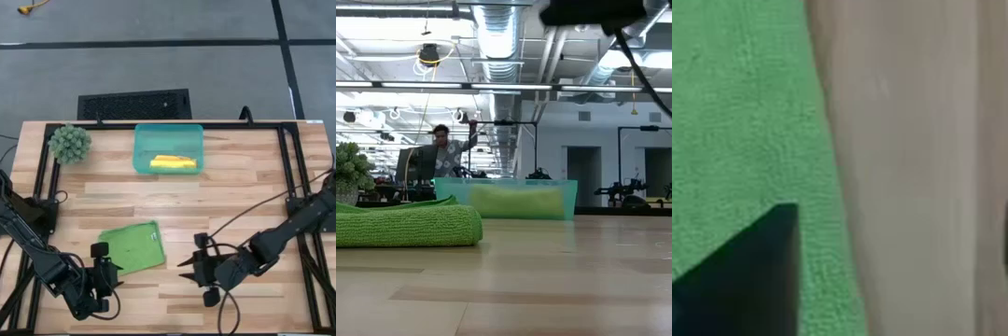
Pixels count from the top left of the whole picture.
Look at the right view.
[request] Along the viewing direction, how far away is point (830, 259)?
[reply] ~175 mm
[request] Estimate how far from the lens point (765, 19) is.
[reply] ~200 mm
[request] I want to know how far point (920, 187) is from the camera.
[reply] ~186 mm
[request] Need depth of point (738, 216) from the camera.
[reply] ~181 mm
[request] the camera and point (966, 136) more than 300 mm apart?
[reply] No
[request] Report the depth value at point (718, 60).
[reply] ~197 mm
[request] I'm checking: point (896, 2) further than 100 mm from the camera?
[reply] Yes
